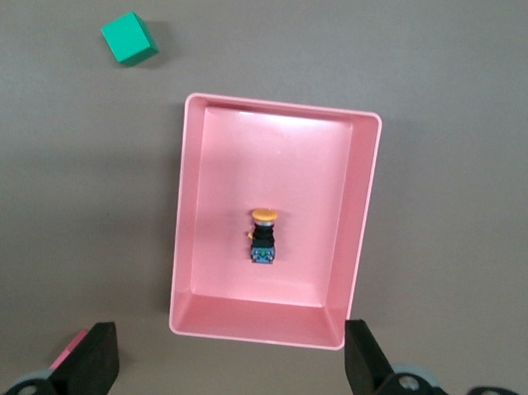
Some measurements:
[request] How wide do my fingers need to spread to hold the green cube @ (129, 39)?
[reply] About 5.5 cm.
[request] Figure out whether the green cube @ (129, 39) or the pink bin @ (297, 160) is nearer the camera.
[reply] I'd say the green cube.
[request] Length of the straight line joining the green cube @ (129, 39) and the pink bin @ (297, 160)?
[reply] Around 28.5 cm.
